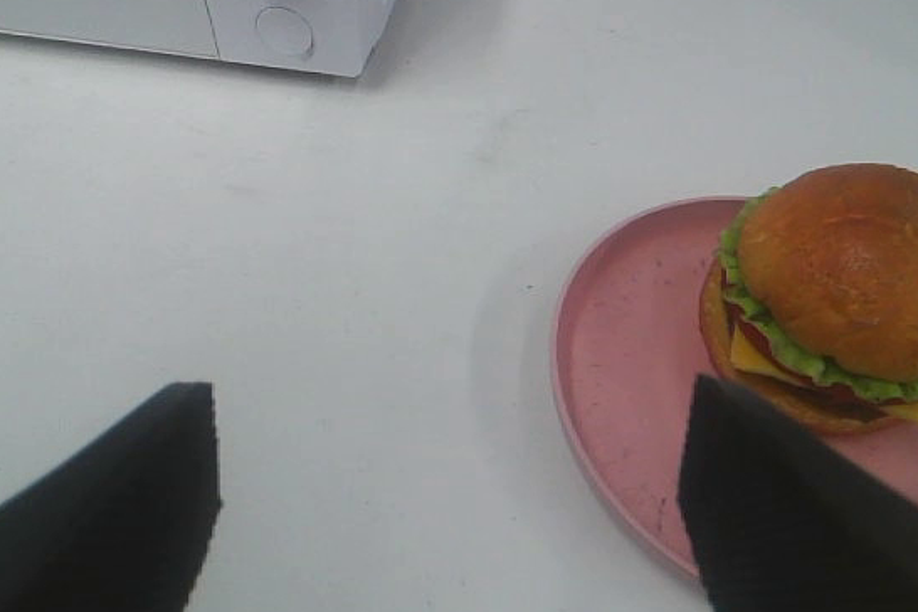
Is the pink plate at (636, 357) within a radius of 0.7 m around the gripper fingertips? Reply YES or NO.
YES
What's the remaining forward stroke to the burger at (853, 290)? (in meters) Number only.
0.192
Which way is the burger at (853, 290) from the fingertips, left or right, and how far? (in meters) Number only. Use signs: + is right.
0.160
